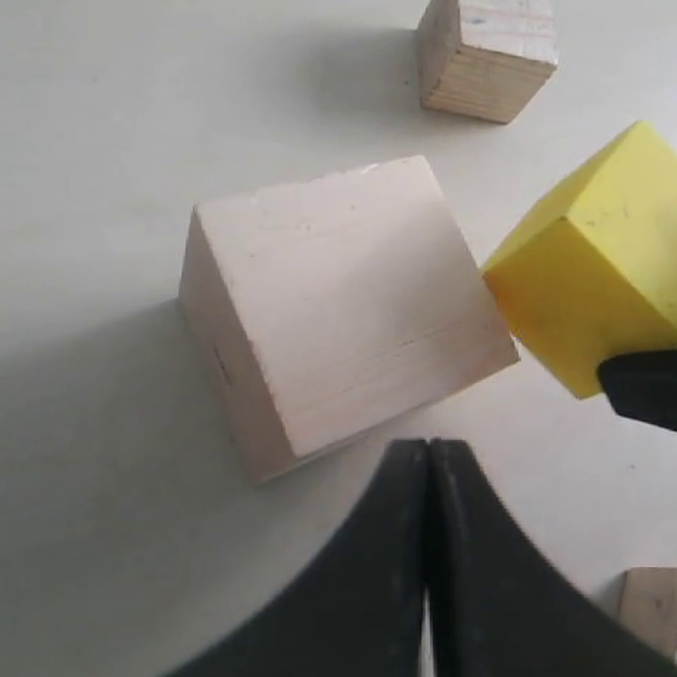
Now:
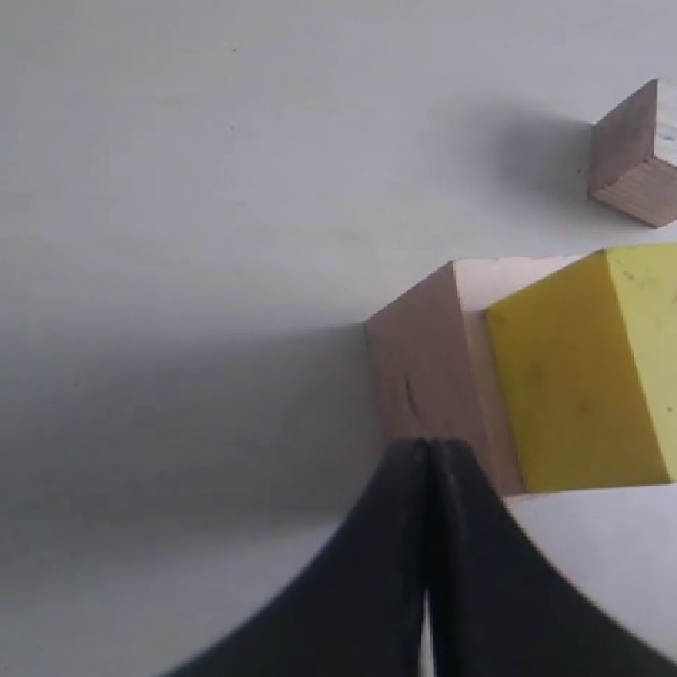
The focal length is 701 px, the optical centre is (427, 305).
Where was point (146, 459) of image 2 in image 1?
out of view
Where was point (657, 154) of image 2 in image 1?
[467, 42]
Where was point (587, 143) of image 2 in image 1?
[410, 50]
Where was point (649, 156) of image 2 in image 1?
[459, 46]
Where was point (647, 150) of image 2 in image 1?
[457, 40]
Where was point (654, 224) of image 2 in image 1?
[502, 121]
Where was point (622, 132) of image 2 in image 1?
[436, 28]
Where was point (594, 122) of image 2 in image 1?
[415, 26]
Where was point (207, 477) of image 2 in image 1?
[18, 503]
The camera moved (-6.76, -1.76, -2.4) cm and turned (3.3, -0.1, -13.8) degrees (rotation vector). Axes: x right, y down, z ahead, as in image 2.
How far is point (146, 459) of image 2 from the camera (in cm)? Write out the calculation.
Match in image 1: out of view, so can't triangulate
Depth ≈ 24.5 cm
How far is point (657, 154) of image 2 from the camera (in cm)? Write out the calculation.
Match in image 1: (467, 42)
Lens distortion: small
Corrected for the turn = (467, 42) rotated by (-3.3, 0.1, 13.8) degrees = (523, 104)
Shift in x = 523 − 657 = -134 px
Pixels from centre = 523 − 427 = 96 px
Depth = (focal length × move right − pixels from centre × move ahead) / shift = (701 × (-6.76) − 96 × (-2.4)) / (-134) = (-4738.76 − (-230.4)) / (-134) = -4508.36 / (-134) = 33.6 cm
